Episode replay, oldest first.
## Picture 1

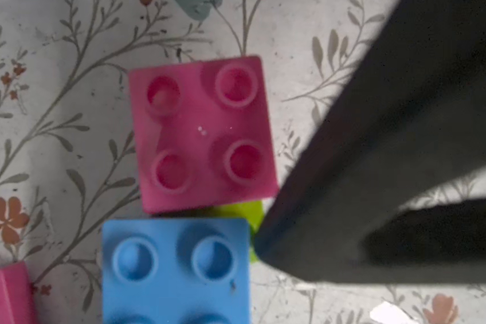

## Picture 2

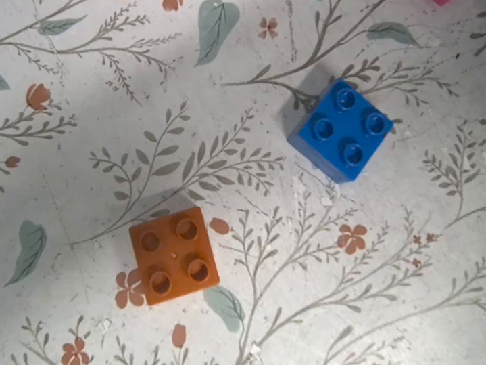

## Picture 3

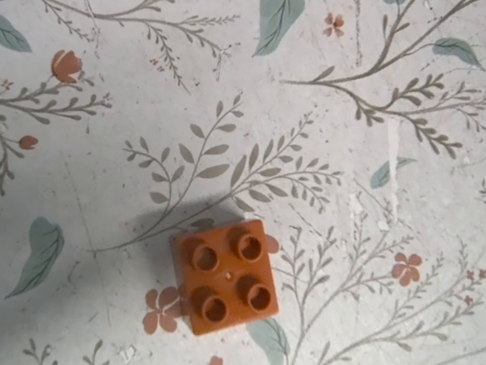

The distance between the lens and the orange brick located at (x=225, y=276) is 15.8 cm.
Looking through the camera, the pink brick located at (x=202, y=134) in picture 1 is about 8.7 cm away.
